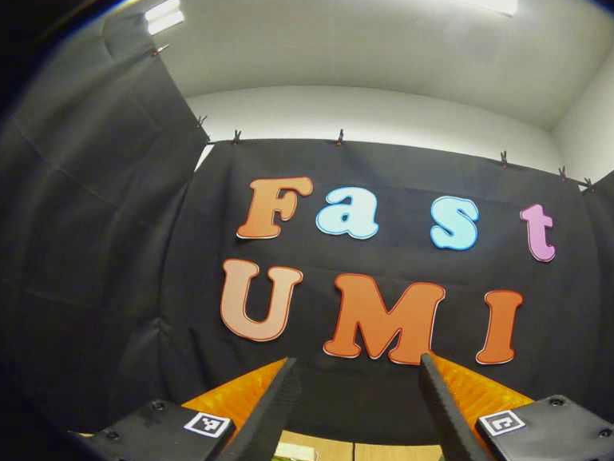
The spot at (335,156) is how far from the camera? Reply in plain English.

Roughly 102.7 centimeters from the viewpoint.

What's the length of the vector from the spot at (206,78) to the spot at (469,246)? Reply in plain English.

It's about 306.2 centimeters.

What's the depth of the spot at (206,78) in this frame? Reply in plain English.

Roughly 220.5 centimeters from the viewpoint.

